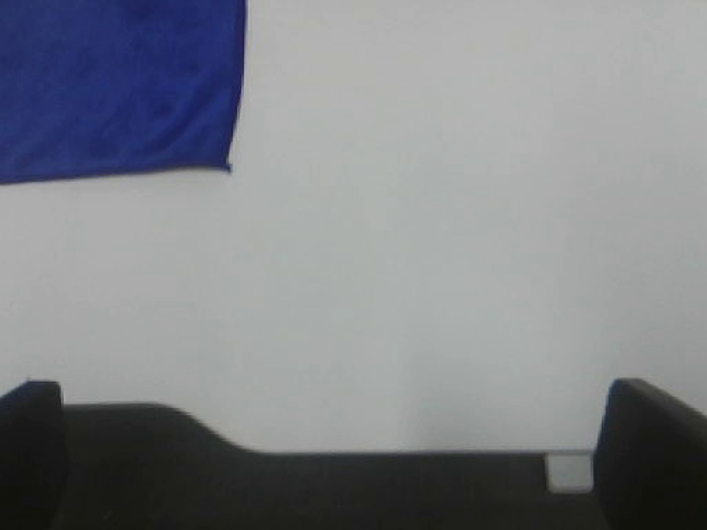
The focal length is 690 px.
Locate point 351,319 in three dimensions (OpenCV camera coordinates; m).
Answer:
(-0.001, 0.027, 0.337)

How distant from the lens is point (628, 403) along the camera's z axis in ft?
0.363

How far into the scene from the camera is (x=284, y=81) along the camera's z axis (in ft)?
1.263

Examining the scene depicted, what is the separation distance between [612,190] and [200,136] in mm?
215

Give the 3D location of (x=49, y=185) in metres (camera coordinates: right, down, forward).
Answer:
(-0.165, -0.043, 0.371)

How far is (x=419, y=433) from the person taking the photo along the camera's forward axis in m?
0.315

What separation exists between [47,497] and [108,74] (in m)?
0.328

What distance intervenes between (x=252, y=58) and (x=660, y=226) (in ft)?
0.762

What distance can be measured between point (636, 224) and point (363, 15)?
18.6 centimetres

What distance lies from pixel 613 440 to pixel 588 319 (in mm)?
221

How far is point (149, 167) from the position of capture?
1.218ft

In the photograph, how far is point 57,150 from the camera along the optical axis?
0.375m

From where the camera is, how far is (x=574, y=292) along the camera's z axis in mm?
332

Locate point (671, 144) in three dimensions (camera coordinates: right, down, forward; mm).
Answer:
(159, -60, 355)

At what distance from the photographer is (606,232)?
1.118 feet

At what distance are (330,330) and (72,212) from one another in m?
0.153

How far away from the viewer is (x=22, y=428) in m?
0.101

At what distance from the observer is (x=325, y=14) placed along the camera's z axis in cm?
39.6
